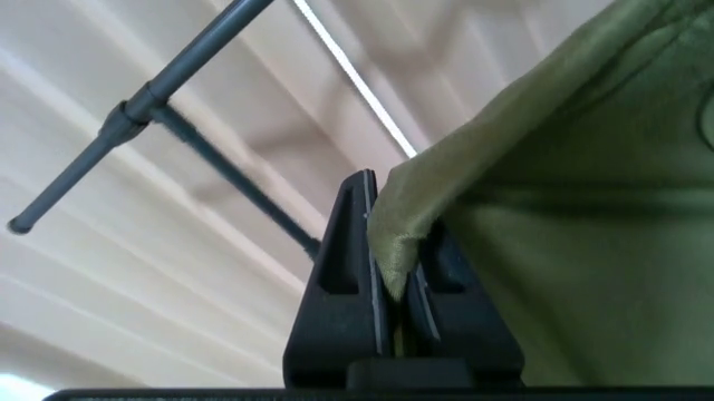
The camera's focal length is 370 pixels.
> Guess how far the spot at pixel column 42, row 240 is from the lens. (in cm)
79.0 cm
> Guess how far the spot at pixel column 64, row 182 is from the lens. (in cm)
43.0 cm
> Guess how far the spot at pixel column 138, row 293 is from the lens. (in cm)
91.3 cm
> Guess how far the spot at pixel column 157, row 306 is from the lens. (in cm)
95.2 cm
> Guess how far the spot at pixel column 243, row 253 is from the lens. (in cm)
85.0 cm
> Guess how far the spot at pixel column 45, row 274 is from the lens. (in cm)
85.6 cm
